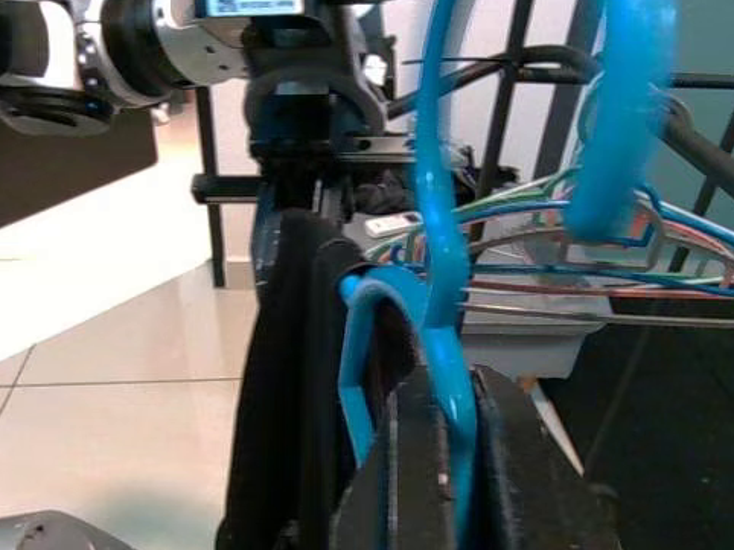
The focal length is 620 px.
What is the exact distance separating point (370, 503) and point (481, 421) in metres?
0.019

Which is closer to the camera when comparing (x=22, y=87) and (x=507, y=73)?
(x=22, y=87)

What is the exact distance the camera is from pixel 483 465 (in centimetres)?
7.6

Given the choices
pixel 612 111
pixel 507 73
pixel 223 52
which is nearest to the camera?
pixel 612 111

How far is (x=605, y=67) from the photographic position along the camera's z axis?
2.74 inches

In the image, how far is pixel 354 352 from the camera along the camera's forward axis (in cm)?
14.3

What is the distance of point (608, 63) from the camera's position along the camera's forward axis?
0.226ft

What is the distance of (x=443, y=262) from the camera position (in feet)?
0.292

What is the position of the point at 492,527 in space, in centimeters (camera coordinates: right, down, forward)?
(1.4, 2.9, 6.9)

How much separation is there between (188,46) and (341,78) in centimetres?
10.7

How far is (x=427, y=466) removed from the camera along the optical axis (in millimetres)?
72

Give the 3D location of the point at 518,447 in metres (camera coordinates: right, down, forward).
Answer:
(0.019, 0.021, 0.075)

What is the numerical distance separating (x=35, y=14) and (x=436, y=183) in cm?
34.1

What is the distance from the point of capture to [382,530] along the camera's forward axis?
0.066m

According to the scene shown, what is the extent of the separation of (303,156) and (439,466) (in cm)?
24.4

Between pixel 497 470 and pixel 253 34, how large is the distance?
0.241 m

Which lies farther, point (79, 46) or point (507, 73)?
point (507, 73)

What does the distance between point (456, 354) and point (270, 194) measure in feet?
0.798

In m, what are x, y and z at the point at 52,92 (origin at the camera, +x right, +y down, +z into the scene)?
(-0.178, -0.103, 0.365)

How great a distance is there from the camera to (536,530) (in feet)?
0.212

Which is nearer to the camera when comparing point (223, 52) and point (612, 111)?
point (612, 111)

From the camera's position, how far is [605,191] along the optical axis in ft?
0.234

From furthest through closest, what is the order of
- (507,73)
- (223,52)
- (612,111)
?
(507,73)
(223,52)
(612,111)
